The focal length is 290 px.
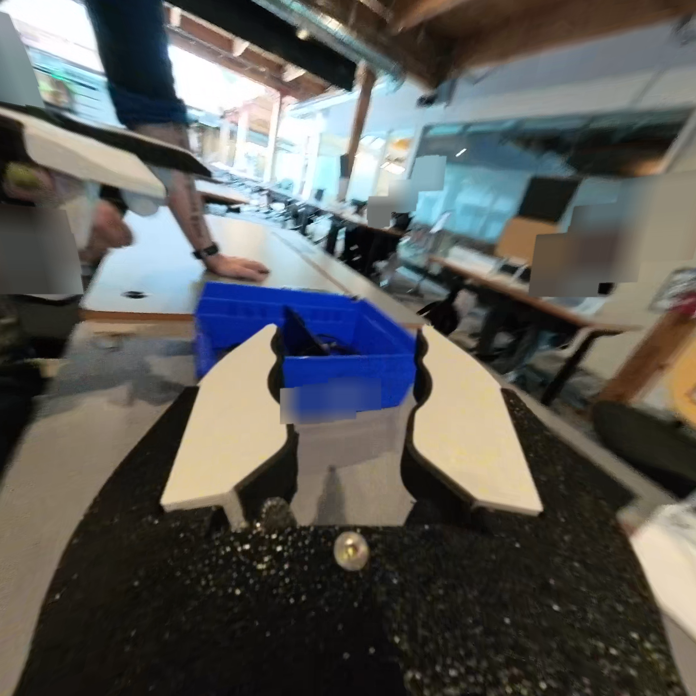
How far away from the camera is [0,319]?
0.465 metres

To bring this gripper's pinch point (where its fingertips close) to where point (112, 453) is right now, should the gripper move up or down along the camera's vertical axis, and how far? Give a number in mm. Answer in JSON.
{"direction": "down", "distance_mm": 107}

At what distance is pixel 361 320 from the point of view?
55.9 cm

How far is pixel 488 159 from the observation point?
429.1cm

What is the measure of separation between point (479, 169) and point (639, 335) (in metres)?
3.137

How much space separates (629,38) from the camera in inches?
113.70

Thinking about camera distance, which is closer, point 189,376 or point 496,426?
point 496,426

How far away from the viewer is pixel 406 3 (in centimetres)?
366.7

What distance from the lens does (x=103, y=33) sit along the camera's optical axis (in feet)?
1.468

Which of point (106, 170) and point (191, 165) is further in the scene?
point (191, 165)

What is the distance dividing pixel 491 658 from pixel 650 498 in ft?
1.974

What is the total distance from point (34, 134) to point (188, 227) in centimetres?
58.9

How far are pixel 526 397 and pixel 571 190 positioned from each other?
153.0 cm

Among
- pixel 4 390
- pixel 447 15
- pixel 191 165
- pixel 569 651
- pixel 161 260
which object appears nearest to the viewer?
pixel 569 651

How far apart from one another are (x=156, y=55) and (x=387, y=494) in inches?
29.66

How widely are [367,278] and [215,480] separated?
3607 millimetres

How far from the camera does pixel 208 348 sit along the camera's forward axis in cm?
37.0

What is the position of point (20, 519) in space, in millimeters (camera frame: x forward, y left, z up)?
(209, 235, -123)

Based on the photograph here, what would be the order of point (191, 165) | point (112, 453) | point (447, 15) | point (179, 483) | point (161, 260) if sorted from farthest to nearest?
point (447, 15) → point (161, 260) → point (112, 453) → point (191, 165) → point (179, 483)

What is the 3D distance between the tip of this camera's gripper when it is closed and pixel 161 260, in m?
0.768

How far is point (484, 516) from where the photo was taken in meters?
0.060

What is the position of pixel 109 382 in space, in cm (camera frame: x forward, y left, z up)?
(34.5, 28.2, -4.0)

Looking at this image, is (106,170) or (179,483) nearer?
(179,483)

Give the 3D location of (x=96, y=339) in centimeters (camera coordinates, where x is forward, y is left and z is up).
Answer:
(40.8, 35.2, 1.2)

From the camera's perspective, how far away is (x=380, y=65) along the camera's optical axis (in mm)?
4126

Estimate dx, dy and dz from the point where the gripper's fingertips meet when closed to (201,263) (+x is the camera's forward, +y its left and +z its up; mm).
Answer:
(612, 380, 210)

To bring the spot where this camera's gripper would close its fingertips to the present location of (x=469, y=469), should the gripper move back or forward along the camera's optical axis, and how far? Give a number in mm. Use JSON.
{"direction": "back", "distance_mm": 77}
